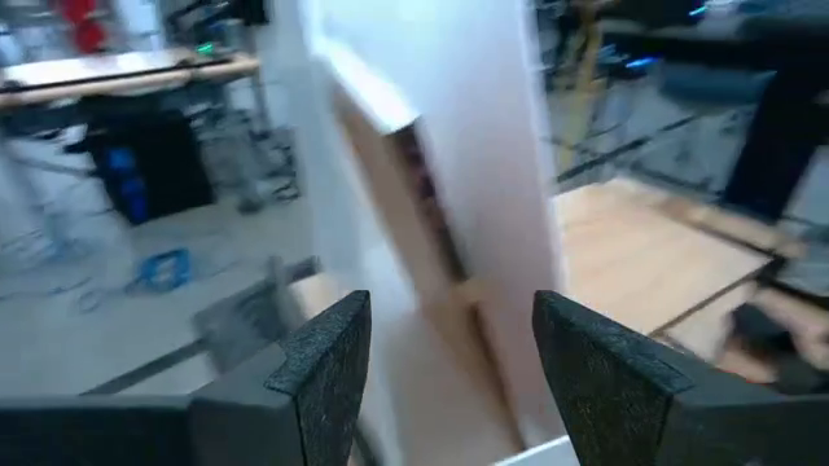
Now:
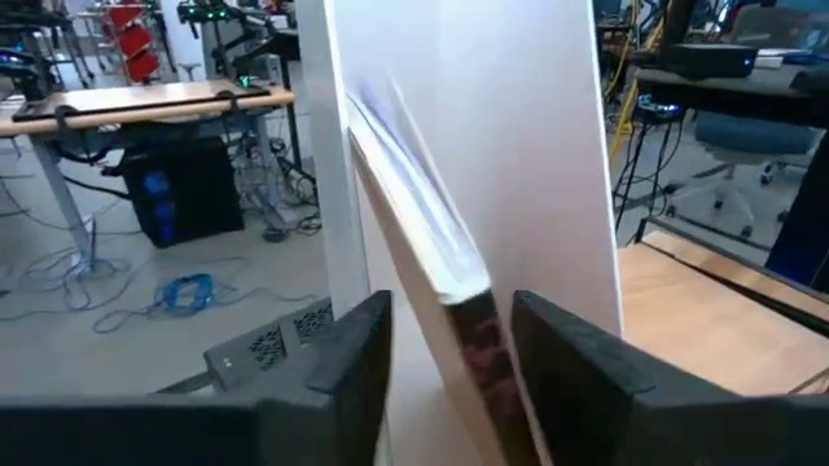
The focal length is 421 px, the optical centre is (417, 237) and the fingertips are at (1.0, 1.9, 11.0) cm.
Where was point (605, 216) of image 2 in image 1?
[532, 142]
